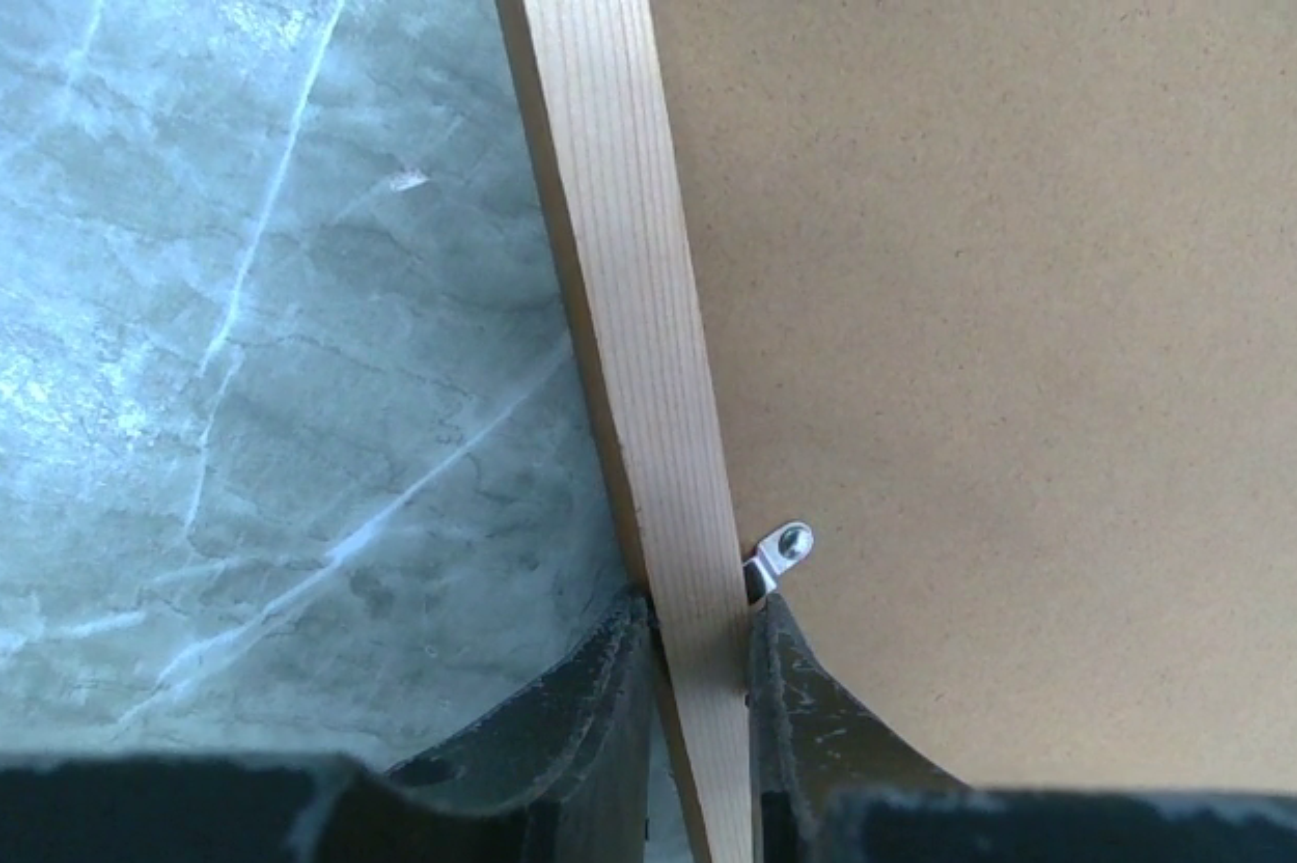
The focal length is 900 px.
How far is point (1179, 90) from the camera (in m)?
0.151
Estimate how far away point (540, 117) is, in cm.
11.6
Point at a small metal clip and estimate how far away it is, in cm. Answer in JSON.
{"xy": [783, 548], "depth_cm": 15.5}
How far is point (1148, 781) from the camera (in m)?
0.218
